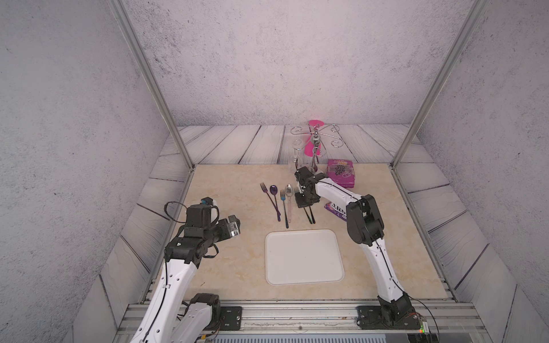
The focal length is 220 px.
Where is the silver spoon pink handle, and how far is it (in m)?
(287, 190), 1.094 m
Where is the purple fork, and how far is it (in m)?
(263, 186), 1.129 m
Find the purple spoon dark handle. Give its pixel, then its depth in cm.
(273, 189), 110.9 cm
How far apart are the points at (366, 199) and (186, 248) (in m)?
0.50
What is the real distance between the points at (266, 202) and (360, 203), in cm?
52.3
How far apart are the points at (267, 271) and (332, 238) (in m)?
0.31
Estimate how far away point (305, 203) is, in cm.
96.1
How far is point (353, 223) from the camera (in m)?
0.63
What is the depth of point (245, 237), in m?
0.94
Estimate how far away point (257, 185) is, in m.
1.13
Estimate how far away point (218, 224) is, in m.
0.69
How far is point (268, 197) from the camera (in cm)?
108.6
